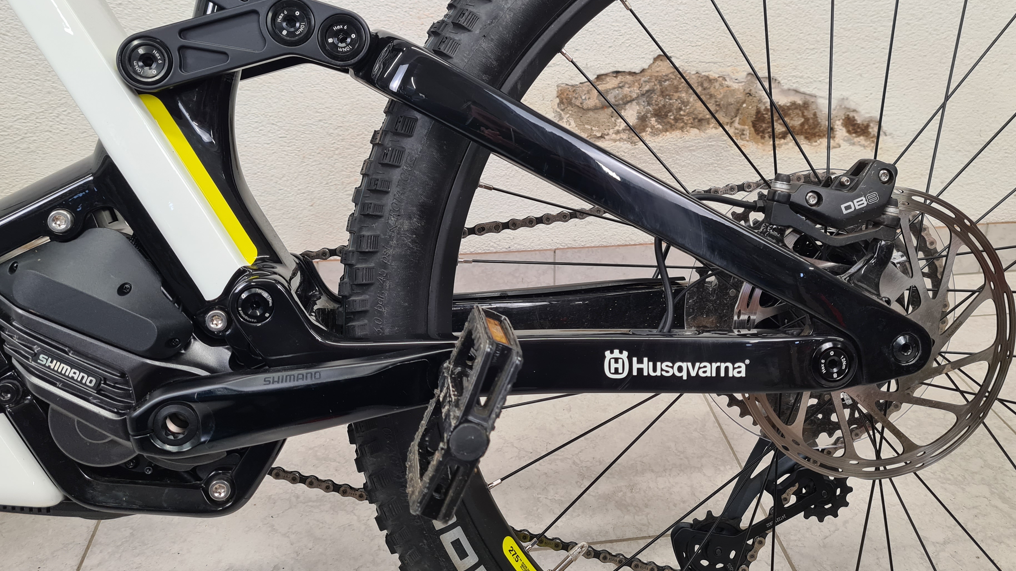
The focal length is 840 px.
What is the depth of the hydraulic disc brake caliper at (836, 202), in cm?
54.4
